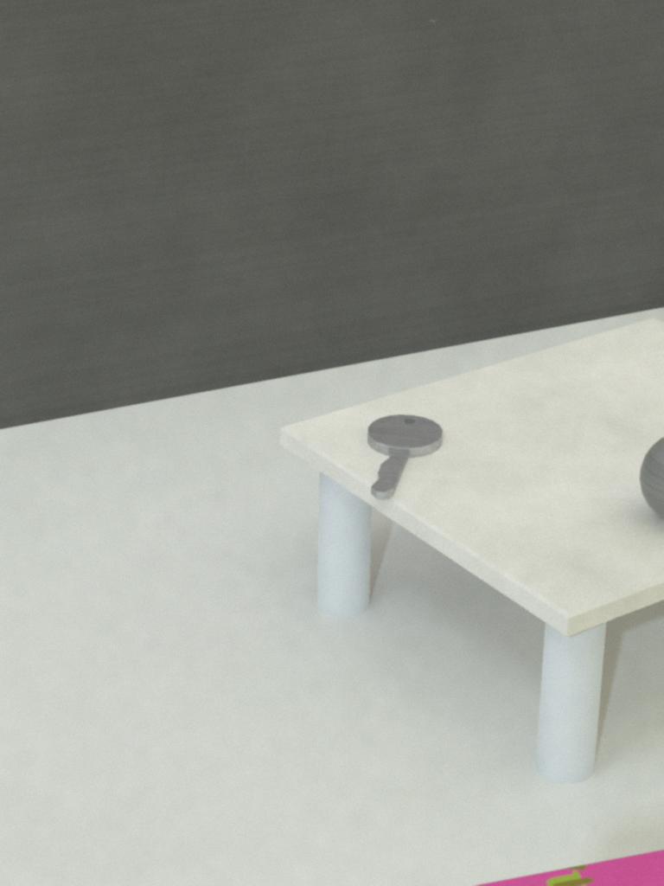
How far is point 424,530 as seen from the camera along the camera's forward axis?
703mm

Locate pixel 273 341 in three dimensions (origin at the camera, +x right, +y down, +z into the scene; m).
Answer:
(-0.025, -0.043, 0.946)

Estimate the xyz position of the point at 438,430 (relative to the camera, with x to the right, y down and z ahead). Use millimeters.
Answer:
(36, -4, 750)

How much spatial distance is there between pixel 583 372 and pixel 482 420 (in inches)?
2.20

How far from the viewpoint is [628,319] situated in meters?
1.017

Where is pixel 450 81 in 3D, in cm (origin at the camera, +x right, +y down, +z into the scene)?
(4.9, -15.0, 93.1)

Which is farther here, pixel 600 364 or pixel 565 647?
pixel 600 364

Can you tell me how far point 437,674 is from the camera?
0.749m

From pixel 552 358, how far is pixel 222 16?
19.3 cm

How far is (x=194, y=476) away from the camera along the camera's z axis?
873 millimetres

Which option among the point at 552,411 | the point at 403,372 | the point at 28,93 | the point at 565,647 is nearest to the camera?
the point at 565,647

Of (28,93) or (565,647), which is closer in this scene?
(565,647)

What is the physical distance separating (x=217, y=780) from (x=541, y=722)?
0.102m

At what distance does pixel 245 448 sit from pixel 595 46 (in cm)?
23.3

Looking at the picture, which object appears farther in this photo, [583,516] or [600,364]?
[600,364]

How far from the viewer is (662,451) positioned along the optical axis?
27.18 inches

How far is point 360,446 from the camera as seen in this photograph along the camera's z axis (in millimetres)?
747

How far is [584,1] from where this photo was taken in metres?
0.943

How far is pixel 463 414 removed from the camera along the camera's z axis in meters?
0.770

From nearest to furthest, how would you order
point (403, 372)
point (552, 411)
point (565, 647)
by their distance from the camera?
1. point (565, 647)
2. point (552, 411)
3. point (403, 372)

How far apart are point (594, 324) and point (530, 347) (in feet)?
0.132

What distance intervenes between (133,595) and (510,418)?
14.7 cm

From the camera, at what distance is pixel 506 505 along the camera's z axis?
0.711 metres
